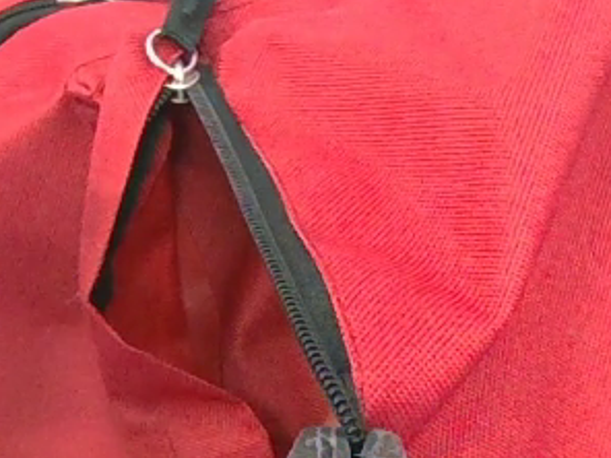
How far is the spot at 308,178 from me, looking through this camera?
About 19.0 cm
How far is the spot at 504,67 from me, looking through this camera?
About 20.3 cm
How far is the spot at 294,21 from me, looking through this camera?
About 22.6 cm
